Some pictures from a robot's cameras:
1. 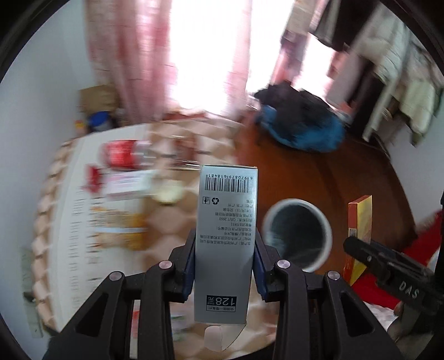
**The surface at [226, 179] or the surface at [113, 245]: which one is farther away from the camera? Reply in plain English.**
The more distant is the surface at [113, 245].

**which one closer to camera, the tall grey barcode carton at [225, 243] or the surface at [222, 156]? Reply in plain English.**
It looks like the tall grey barcode carton at [225, 243] is nearer.

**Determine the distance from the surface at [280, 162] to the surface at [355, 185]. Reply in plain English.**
My estimate is 628 millimetres.

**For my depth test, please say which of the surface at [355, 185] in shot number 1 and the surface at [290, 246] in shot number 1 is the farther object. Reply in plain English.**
It's the surface at [355, 185] in shot number 1.

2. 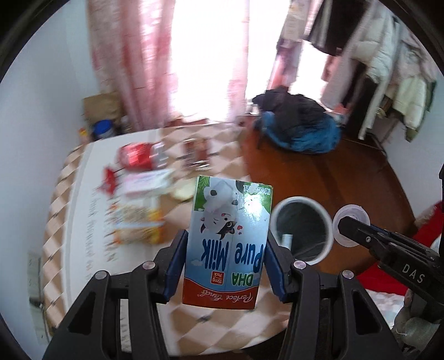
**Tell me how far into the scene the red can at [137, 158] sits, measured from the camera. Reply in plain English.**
339 millimetres from the camera.

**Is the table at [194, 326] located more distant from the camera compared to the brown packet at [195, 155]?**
no

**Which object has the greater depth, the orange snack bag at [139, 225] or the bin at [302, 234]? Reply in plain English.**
The bin is further away.

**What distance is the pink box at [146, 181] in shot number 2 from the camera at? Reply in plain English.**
Its depth is about 326 millimetres.

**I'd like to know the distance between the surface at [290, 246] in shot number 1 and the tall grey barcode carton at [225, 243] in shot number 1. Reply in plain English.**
Just about 683 millimetres.

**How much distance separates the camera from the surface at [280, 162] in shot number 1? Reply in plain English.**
964 millimetres.

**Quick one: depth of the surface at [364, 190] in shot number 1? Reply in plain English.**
Approximately 947 millimetres.

